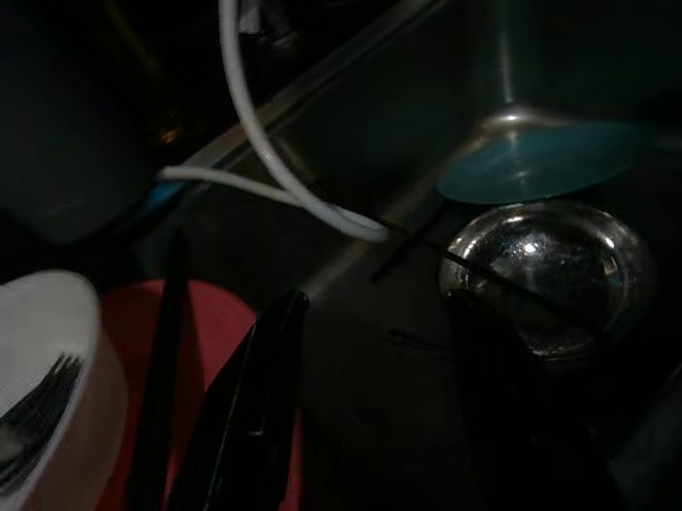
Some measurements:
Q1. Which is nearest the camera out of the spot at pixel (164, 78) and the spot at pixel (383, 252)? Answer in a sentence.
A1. From the camera's viewpoint, the closer of the spot at pixel (164, 78) and the spot at pixel (383, 252) is the spot at pixel (164, 78).

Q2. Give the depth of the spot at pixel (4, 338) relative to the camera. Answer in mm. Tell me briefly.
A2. The spot at pixel (4, 338) sits 197 millimetres from the camera.

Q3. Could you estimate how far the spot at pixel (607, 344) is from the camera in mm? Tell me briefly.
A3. The spot at pixel (607, 344) sits 341 millimetres from the camera.

